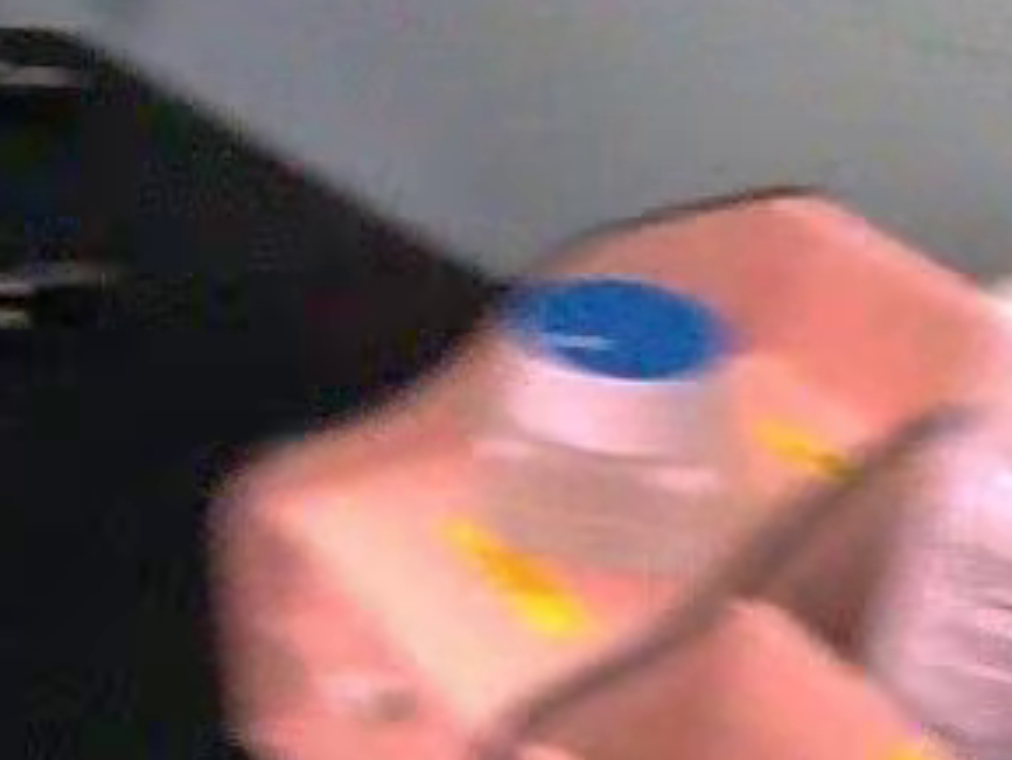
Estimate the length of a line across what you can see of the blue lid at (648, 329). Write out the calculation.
Actual size: about 4.9 cm
Opposite edges: (516, 329), (723, 329)
Apparent size = 723 - 516 = 207 px
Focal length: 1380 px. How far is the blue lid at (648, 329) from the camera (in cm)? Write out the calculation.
Distance = focal length * actual size / apparent size = 1380 * 4.9 / 207 = 32.7 cm
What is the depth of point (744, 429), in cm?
40.9
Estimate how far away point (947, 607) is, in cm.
27.0
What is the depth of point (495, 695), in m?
0.302
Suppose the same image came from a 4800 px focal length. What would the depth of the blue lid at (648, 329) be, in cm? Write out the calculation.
Distance = focal length * actual size / apparent size = 4800 * 4.9 / 207 = 113.6 cm
